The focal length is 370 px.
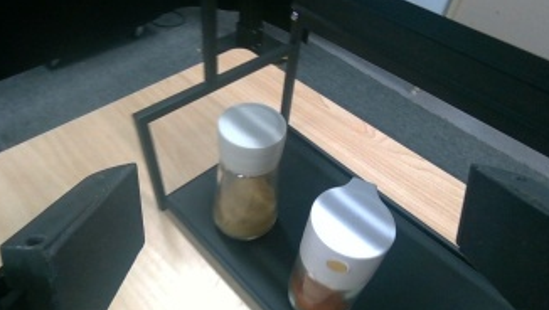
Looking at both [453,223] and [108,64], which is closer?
[453,223]

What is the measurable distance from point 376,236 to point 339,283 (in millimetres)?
47

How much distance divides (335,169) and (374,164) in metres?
0.066

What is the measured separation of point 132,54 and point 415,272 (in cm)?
166.2

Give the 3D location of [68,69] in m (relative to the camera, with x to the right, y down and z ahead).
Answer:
(-0.909, -0.375, 1.589)

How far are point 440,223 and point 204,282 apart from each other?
0.295m

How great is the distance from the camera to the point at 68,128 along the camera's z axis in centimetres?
52.7

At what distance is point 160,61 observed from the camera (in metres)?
1.694

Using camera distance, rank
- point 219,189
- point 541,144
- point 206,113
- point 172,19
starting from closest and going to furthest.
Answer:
point 541,144 < point 219,189 < point 206,113 < point 172,19

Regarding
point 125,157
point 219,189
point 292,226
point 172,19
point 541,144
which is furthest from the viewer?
point 172,19

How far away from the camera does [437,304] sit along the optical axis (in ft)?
1.236

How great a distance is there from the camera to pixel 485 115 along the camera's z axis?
316 mm

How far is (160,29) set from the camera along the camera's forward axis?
189.5cm

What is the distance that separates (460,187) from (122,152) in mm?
470

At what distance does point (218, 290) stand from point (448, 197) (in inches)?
12.67

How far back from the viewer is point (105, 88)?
152.5cm

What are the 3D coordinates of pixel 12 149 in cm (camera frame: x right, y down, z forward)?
(-35.8, -0.8, 49.0)

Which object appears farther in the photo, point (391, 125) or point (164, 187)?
point (391, 125)

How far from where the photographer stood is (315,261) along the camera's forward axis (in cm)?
27.5

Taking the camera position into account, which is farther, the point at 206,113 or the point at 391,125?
the point at 391,125

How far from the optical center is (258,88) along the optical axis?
0.643 meters

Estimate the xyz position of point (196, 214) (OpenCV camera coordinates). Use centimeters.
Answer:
(-9.2, 7.0, 42.9)

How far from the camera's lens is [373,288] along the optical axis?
0.382 meters
